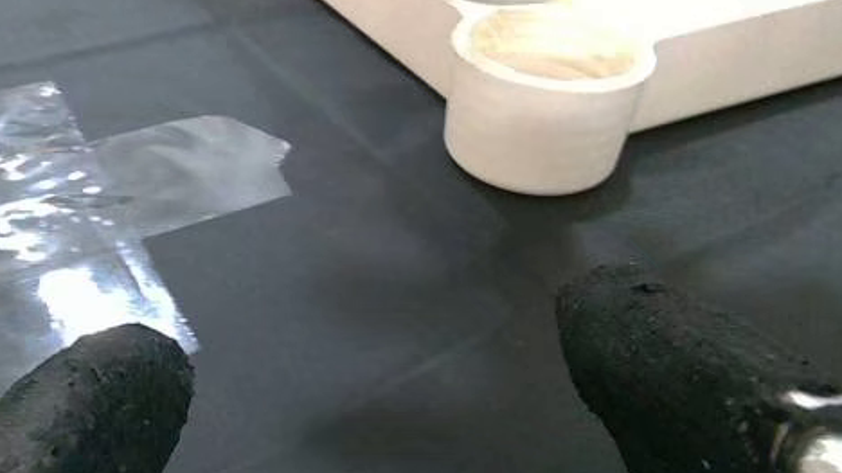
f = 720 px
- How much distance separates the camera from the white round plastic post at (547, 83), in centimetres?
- Somewhere near 19.7 cm.
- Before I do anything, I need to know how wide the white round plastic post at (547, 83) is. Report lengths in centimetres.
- Best guess: 5.4 cm.
